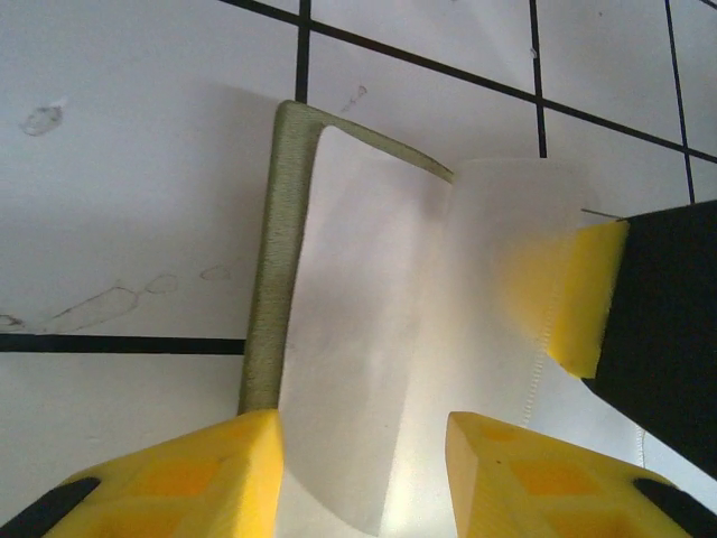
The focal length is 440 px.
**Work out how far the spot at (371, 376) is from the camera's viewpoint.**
12.5 centimeters

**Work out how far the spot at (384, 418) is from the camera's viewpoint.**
12.6 centimeters

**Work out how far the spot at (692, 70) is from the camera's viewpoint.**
23.4 centimeters

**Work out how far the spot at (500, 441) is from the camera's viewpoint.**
7.6 centimeters

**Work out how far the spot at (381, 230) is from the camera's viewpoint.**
12.7 centimeters

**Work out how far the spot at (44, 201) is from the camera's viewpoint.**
10.1 centimeters

